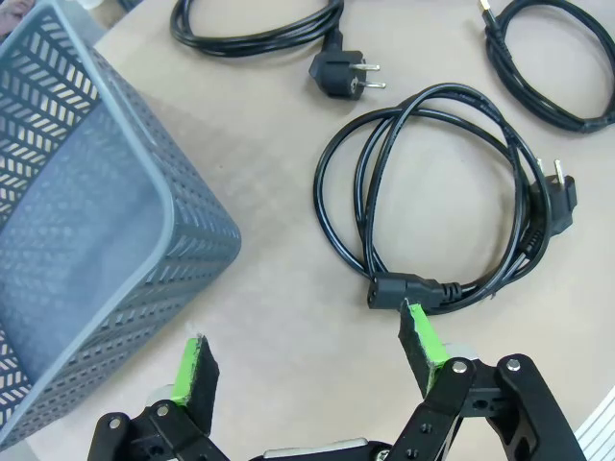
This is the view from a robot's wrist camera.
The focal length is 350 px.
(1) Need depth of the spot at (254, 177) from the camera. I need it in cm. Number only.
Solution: 25
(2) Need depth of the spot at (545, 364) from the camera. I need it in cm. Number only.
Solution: 22
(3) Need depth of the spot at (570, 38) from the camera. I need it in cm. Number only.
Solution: 23
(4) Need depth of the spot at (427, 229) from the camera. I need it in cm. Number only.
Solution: 24
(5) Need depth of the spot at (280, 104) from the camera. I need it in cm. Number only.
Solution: 25
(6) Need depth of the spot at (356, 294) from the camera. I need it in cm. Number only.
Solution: 24
